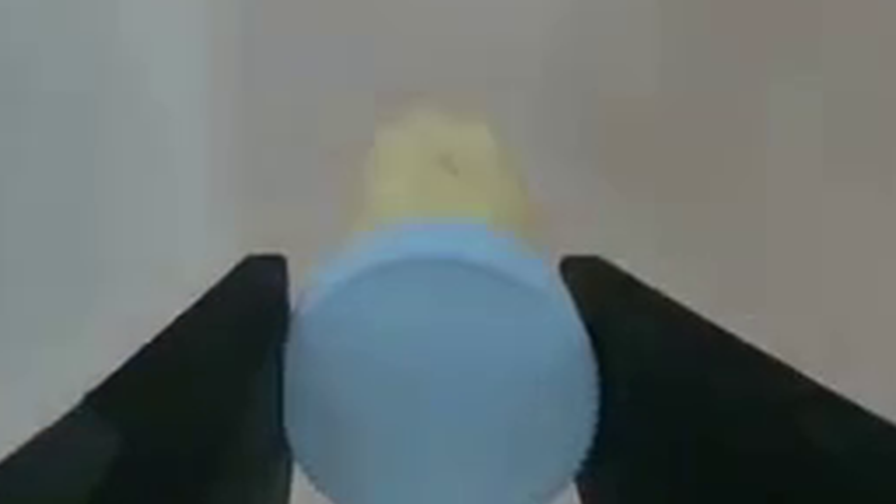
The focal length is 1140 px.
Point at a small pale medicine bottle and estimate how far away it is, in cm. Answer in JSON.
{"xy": [439, 365], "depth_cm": 8.8}
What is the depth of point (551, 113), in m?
0.229
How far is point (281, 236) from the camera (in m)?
0.247
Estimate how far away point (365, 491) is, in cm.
9.0
